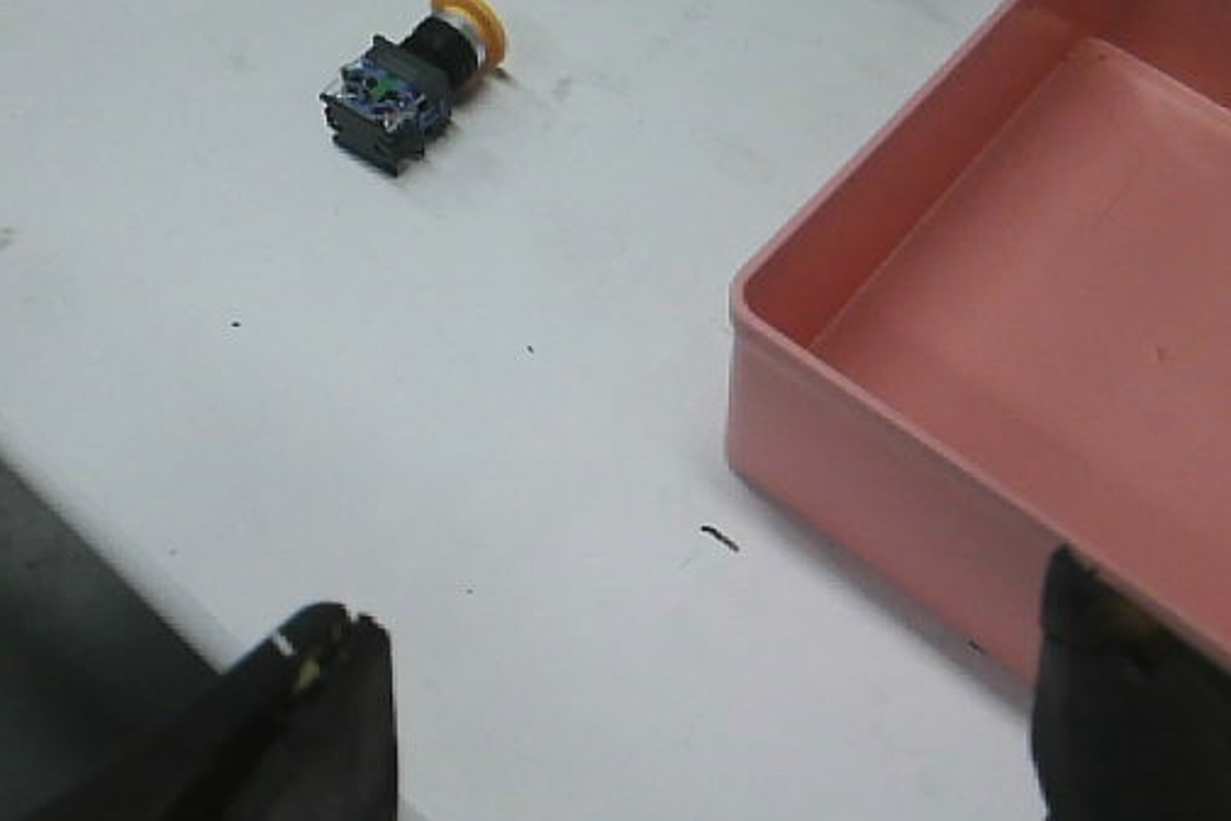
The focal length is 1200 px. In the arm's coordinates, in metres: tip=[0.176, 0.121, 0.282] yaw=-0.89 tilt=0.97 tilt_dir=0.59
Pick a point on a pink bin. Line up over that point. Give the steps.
Pink bin: at (1124, 303)
Going straight down, the gripper lands: below the picture
Offset right in the picture ≈ 0.206 m
Offset up in the picture ≈ 0.254 m
Picture right, in the arm's axes = (cos(yaw), sin(yaw)) = (cos(-0.89), sin(-0.89)) = (0.629, -0.777)
Picture up, in the arm's axes = (-sin(yaw), cos(yaw)) = (0.777, 0.629)
Move = offset right × picture right + offset up × picture up = 0.206 × (0.629, -0.777) + 0.254 × (0.777, 0.629) = (0.327, 0.000) m
Target = tip + move = (0.176, 0.121) + (0.327, 0.000) = (0.503, 0.121) m
Length of the move = √(0.327² + 0.000²) = 0.327 m
Lined up before the move (within 0.02 m)? 0.327 ≥ 0.02, so no
